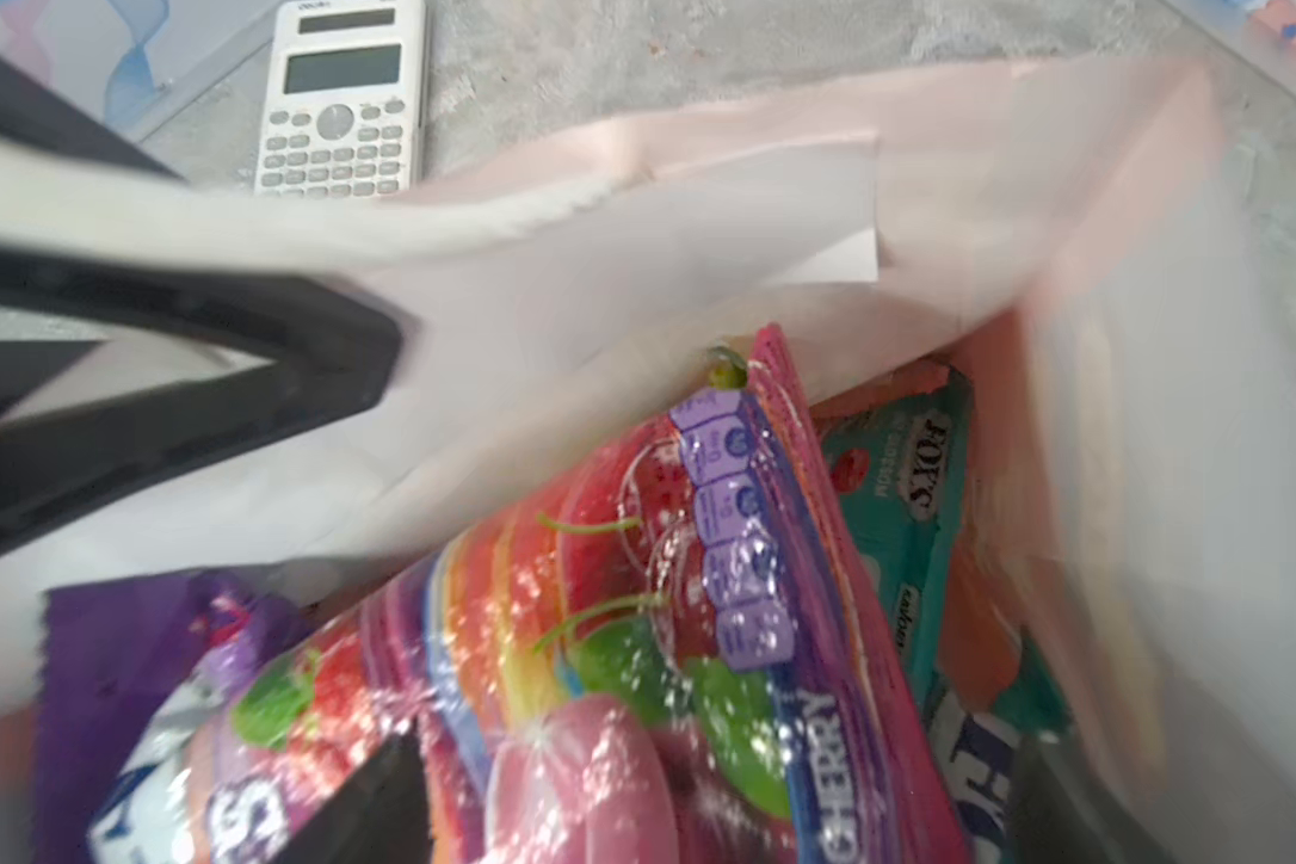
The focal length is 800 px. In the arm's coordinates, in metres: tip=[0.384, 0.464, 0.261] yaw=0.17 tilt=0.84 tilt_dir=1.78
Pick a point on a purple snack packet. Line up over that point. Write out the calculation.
Purple snack packet: at (142, 634)
Where the gripper would land: (717, 763)
Offset right in the picture ≈ -0.094 m
Offset up in the picture ≈ 0.017 m
Picture right, in the arm's axes = (cos(yaw), sin(yaw)) = (cos(0.17), sin(0.17)) = (0.986, 0.169)
Picture up, in the arm's axes = (-sin(yaw), cos(yaw)) = (-0.169, 0.986)
Move = offset right * picture right + offset up * picture up = -0.094 * (0.986, 0.169) + 0.017 * (-0.169, 0.986) = (-0.096, 0.001) m
Goal = tip + move = (0.384, 0.464) + (-0.096, 0.001) = (0.288, 0.465) m
Length of the move = sqrt((-0.096)^2 + 0.001^2) = 0.096 m
Lined up before moving (within 0.02 m)? 0.096 >= 0.02, so no
